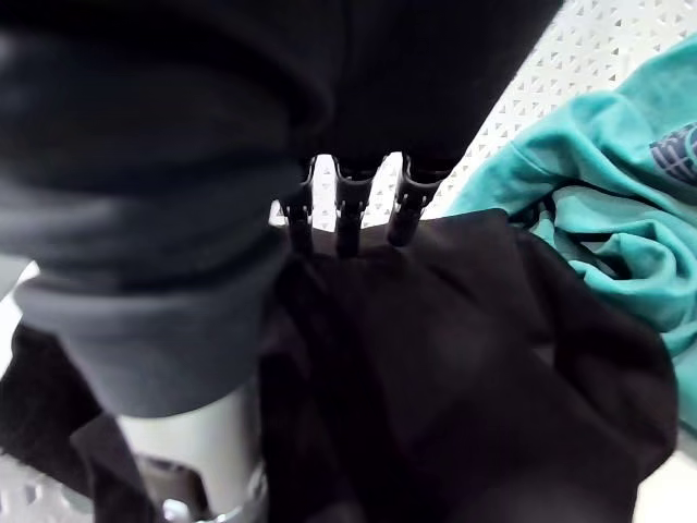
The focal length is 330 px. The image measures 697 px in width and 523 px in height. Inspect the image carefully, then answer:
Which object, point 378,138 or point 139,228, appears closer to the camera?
point 139,228

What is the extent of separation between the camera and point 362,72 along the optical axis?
0.056 m

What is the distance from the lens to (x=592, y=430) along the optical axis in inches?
4.55

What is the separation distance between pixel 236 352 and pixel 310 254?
83 millimetres

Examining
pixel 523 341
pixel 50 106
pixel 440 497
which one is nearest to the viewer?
pixel 50 106

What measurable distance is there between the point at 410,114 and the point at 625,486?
13.8 cm

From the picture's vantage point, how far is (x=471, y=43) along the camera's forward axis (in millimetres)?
52

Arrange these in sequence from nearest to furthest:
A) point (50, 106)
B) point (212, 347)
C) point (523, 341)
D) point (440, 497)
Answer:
1. point (50, 106)
2. point (212, 347)
3. point (440, 497)
4. point (523, 341)

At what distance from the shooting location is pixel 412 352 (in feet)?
0.427

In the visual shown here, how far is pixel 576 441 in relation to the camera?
0.114 m

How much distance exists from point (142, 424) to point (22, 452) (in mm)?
120

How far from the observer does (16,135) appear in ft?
0.117

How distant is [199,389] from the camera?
6.4 centimetres

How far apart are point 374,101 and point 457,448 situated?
11.3 centimetres

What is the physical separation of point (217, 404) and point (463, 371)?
94mm

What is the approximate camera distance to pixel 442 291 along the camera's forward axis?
0.472ft

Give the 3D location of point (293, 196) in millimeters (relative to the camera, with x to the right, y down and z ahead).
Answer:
(-14, -24, 100)

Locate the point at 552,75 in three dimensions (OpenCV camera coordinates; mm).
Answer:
(147, -138, 226)

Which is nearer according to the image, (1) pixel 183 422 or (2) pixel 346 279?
(1) pixel 183 422

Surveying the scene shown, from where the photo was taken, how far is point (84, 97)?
35 mm

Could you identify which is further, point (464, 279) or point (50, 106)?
point (464, 279)

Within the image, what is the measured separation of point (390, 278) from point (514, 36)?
100 mm

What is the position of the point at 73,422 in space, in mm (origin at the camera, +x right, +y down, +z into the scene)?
(-111, 61, 136)
